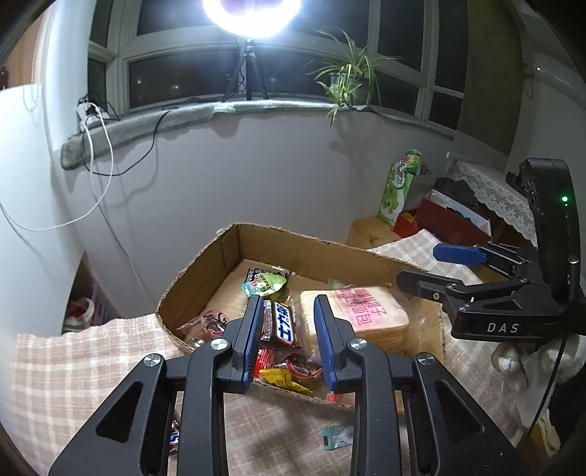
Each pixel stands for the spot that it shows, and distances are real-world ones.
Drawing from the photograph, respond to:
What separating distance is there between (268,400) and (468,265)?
0.753ft

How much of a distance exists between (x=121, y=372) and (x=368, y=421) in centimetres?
24.8

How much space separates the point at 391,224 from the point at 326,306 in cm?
85.8

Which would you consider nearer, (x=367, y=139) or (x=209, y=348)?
(x=209, y=348)

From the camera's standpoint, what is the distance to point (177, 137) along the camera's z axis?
443 mm

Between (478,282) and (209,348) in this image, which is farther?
(478,282)

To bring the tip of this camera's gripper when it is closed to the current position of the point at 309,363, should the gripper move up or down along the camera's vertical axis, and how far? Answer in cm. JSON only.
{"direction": "down", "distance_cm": 6.8}

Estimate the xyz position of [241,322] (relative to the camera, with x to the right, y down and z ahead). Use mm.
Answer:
(-20, 34, 92)

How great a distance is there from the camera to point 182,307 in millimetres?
207

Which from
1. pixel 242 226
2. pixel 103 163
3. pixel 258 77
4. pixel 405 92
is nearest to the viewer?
pixel 242 226

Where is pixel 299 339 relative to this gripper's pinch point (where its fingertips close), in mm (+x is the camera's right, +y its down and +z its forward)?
(10, 52, 59)

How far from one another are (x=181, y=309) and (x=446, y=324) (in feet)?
1.07

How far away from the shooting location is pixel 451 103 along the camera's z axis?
50.60 inches

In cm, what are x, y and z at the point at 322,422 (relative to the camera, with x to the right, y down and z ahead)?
(3.0, 16.2, 15.5)

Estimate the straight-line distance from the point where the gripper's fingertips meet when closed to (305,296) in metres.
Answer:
0.10

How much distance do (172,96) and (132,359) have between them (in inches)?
49.60

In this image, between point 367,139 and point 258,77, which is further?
point 367,139

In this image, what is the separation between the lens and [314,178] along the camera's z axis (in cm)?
67.1

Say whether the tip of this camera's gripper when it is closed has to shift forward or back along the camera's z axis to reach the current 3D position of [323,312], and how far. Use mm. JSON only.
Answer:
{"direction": "back", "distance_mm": 31}

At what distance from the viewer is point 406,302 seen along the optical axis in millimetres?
203

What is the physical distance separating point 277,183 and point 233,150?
0.17 m

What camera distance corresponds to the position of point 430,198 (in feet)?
2.44

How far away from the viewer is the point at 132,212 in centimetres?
49.2

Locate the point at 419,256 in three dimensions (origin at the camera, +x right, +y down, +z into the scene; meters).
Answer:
(0.227, 0.023, 0.343)

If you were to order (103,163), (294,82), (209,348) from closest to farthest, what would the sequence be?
(209,348) < (103,163) < (294,82)

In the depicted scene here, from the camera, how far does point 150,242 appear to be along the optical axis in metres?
0.56

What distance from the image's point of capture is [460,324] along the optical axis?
0.09 meters
